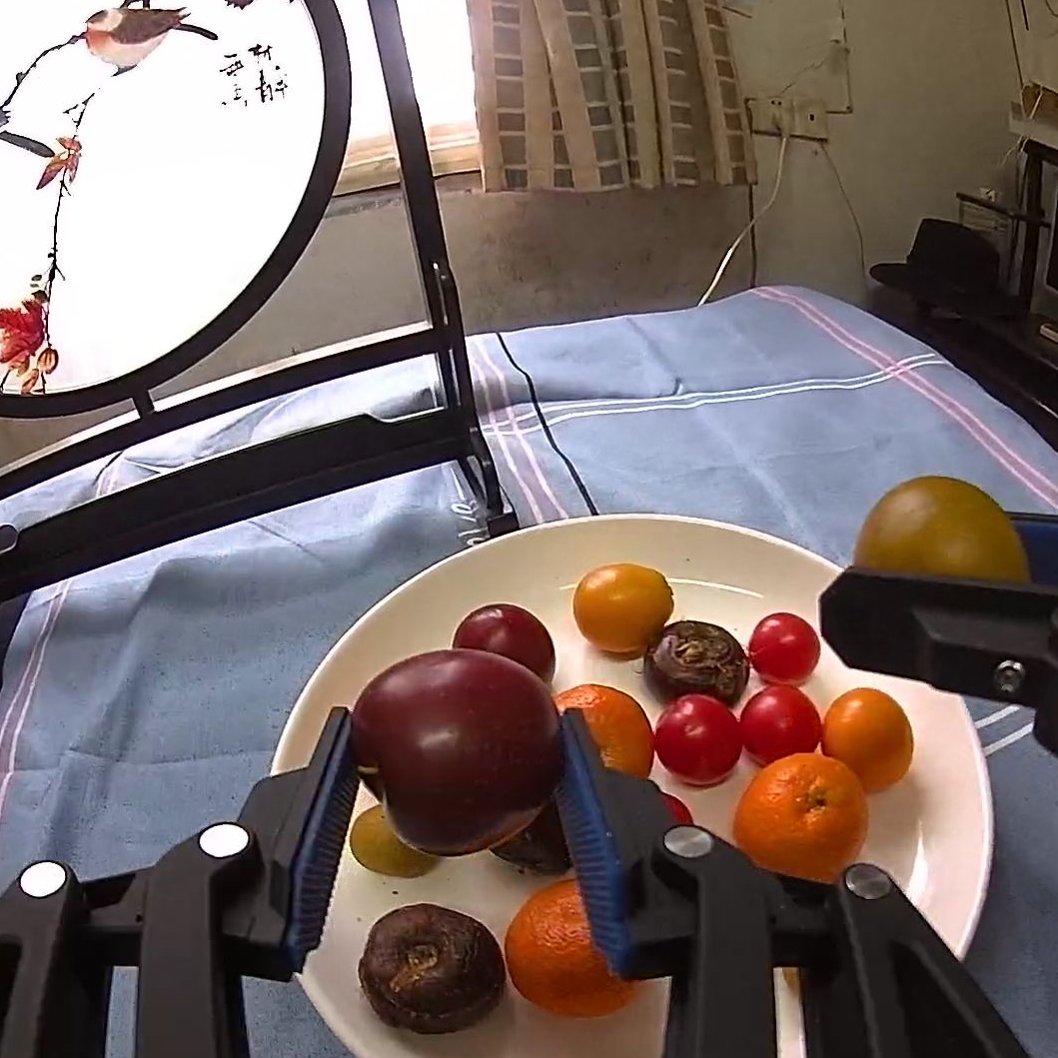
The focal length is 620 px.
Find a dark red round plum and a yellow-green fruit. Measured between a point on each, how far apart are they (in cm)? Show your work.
Dark red round plum: pixel (454, 735), depth: about 9.6 cm
Yellow-green fruit: pixel (931, 524), depth: about 8.3 cm
Gap across the image: about 9.0 cm
Depth gap = 9.6 - 8.3 = 1.3 cm
Straight-line distance = sqrt(gap across the image^2 + depth gap^2) = sqrt(9.0^2 + 1.3^2) = 9.1 cm
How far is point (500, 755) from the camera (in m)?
0.097
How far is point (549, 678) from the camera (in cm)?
23.5
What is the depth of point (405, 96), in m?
0.225
